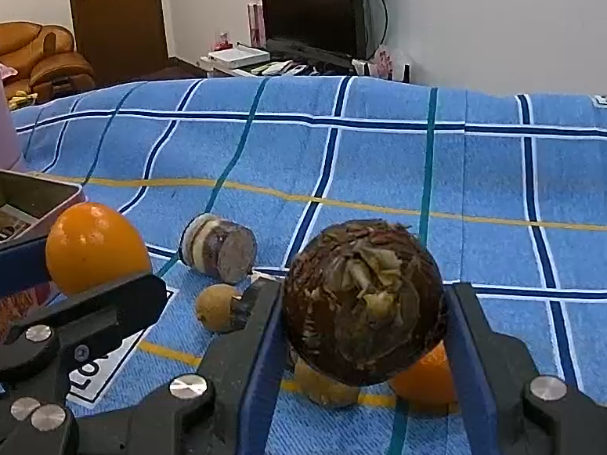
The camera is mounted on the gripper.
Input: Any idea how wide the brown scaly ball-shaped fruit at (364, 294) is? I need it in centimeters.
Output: Approx. 3.8 centimeters
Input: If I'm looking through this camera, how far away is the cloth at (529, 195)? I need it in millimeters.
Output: Approx. 333 millimeters
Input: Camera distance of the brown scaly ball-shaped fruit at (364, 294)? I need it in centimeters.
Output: Approx. 9.9 centimeters
